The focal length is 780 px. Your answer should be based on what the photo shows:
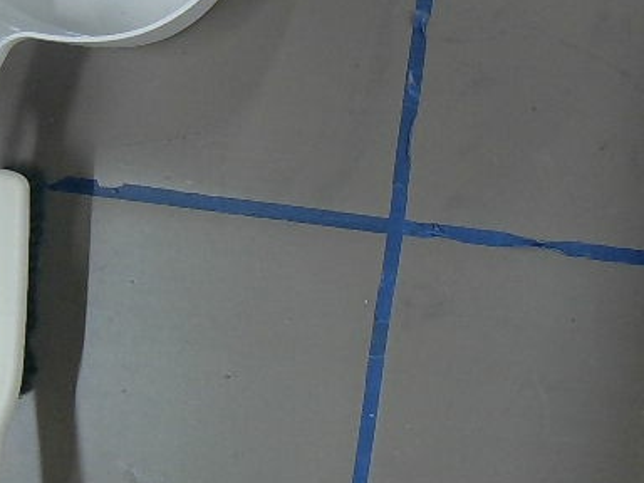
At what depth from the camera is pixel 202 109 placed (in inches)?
19.45

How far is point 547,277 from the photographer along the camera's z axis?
1.635 ft

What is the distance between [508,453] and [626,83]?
0.248 meters

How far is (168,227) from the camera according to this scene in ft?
1.627

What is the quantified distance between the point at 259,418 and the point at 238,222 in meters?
0.127

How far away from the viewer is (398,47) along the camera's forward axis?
1.617 feet

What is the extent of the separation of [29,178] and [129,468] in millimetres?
196

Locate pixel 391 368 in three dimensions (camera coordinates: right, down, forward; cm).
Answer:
(4.5, 8.2, 49.9)

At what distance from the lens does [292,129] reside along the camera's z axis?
19.46 inches

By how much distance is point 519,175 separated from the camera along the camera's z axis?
0.496 meters

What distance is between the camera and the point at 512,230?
497 millimetres

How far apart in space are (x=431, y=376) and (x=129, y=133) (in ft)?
0.808

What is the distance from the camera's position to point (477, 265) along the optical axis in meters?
0.498

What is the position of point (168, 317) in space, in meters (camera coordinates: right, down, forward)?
(-0.098, 0.049, 0.497)

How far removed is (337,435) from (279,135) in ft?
0.643

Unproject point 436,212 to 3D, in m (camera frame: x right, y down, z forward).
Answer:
(0.073, -0.019, 0.496)

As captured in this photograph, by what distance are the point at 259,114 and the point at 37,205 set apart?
0.495 feet

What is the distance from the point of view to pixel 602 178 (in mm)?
496
